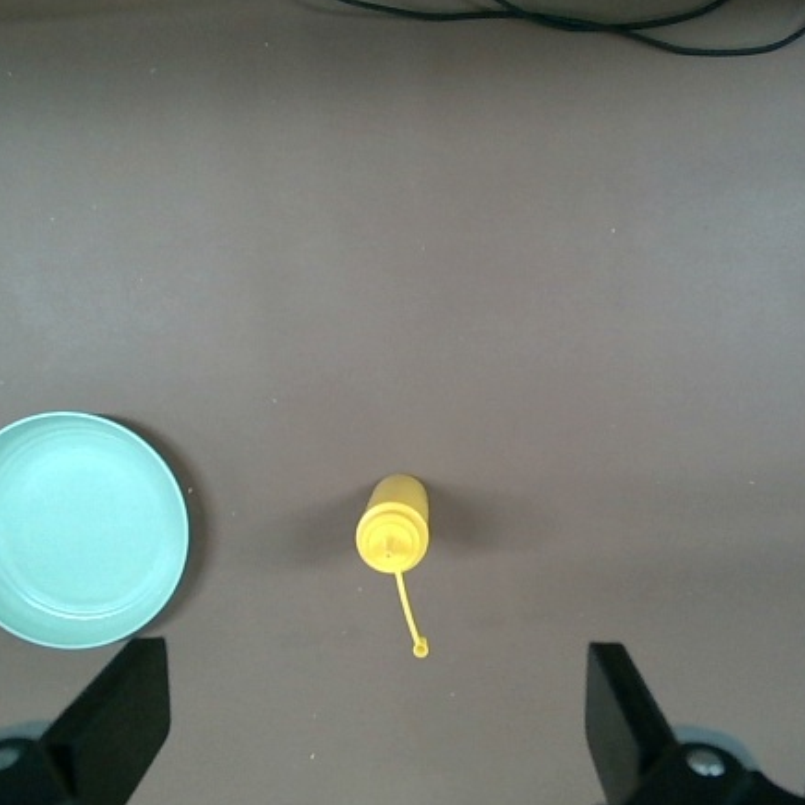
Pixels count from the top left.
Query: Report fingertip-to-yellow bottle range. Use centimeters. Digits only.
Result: 29.6
